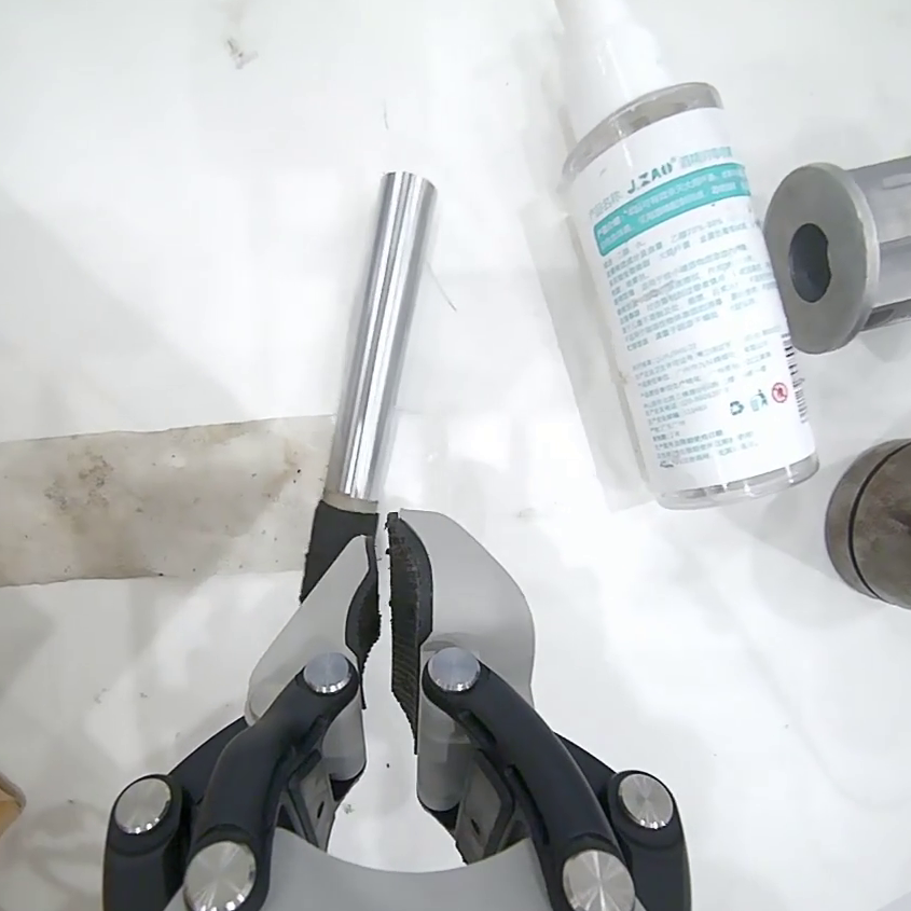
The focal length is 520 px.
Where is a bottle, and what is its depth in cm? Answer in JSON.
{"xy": [657, 195], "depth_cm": 11.4}
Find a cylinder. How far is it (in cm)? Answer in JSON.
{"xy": [863, 250], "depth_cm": 10.6}
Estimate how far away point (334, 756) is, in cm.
7.9
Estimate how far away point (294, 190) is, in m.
0.152
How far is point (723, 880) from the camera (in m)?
0.177
